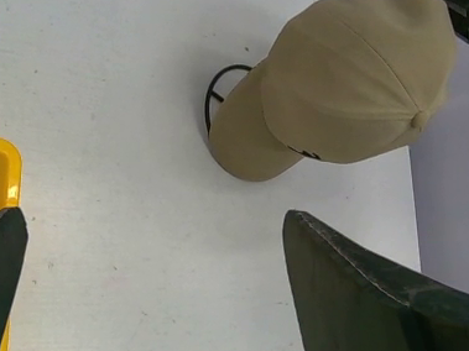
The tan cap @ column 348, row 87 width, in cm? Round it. about 15cm
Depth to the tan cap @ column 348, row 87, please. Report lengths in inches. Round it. about 16in
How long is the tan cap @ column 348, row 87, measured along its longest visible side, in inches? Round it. about 9in
